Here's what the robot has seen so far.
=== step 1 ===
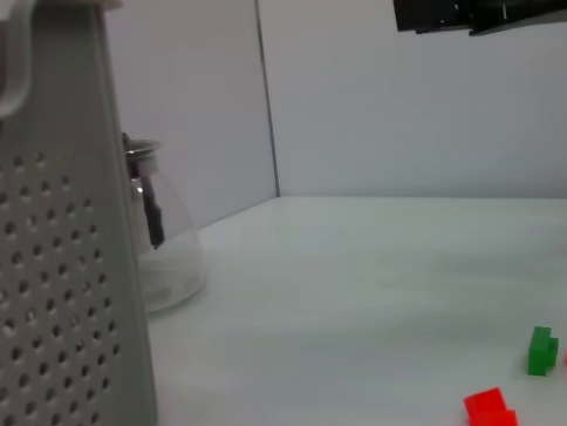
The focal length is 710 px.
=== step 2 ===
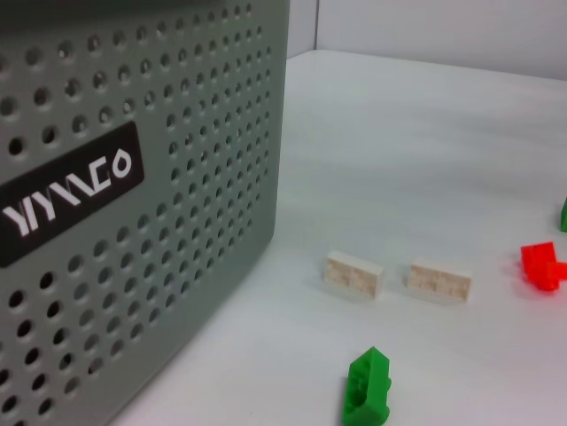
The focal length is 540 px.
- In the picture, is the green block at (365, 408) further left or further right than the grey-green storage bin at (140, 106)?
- right
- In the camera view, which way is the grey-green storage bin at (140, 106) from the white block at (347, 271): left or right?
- left
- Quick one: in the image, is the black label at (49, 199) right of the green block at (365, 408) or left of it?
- left
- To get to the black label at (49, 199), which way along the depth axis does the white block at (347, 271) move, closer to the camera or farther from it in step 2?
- closer
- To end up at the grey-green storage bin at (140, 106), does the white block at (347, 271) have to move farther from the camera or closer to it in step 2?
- closer
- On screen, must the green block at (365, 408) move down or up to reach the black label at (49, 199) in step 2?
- up
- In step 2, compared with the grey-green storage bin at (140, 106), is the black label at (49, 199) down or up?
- down
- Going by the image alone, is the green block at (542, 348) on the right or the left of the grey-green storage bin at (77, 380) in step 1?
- right
